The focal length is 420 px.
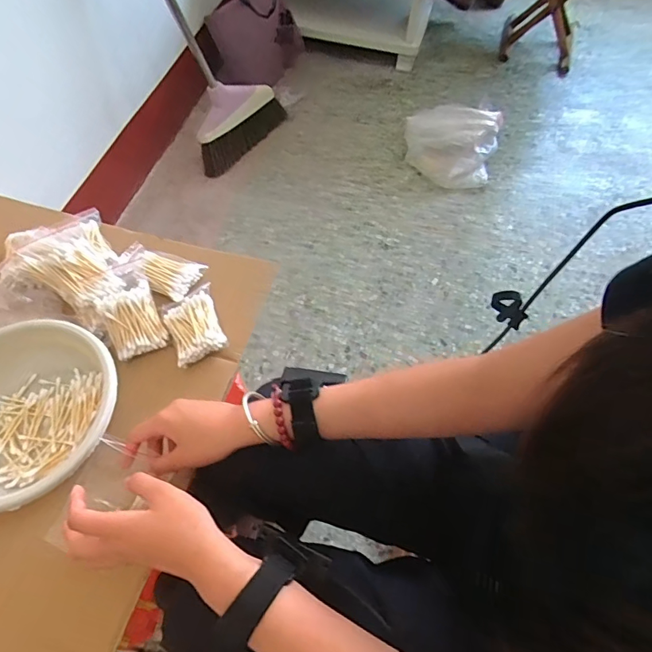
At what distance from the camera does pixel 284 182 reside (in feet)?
4.312

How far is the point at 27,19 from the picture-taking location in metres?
0.989

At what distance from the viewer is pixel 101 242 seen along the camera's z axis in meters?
0.589

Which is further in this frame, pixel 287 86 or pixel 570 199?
pixel 287 86

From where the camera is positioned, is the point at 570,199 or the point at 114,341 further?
the point at 570,199

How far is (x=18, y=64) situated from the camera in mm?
1053

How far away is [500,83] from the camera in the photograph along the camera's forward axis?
1.537 meters

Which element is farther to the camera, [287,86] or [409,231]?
[287,86]

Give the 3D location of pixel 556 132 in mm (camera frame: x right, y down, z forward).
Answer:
(797, -668, 1442)

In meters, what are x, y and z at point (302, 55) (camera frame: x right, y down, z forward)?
(-0.086, -1.011, 1.580)

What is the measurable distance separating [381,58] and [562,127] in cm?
69.9

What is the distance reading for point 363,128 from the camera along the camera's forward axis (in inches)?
55.79

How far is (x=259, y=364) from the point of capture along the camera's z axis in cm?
100.7

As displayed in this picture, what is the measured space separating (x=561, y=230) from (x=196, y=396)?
1156 millimetres

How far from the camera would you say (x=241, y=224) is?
1.208 m

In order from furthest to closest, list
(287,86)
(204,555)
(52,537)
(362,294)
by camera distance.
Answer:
1. (287,86)
2. (362,294)
3. (52,537)
4. (204,555)

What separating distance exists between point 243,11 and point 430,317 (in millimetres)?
1066

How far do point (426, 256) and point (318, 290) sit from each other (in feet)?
1.044

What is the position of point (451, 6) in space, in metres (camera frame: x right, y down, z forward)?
(0.515, -1.311, 1.720)

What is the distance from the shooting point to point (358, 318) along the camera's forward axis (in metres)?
1.066

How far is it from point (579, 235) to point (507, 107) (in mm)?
577

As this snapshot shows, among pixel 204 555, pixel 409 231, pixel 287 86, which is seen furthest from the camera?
pixel 287 86

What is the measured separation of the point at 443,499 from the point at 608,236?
111.1 cm
